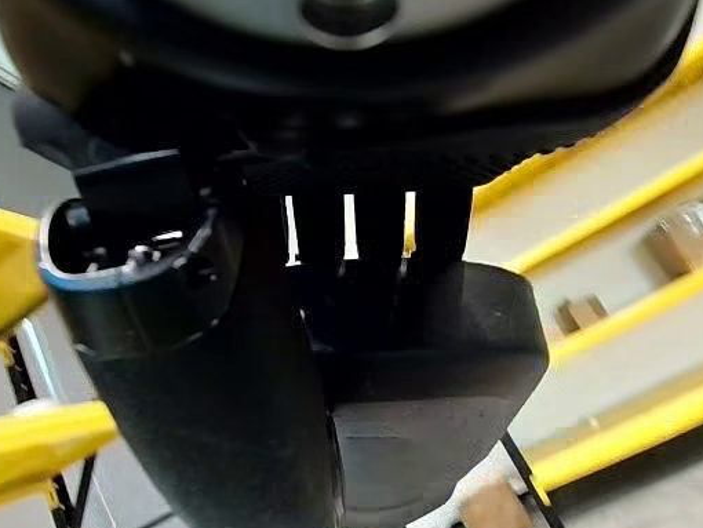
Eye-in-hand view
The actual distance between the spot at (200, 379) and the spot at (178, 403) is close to 7 mm.
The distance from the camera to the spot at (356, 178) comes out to 67 mm.
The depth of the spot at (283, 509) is 90 mm.
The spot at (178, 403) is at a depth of 70 mm.
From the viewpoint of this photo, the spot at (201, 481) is 81 mm away.
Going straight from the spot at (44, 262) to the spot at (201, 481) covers 52 mm.
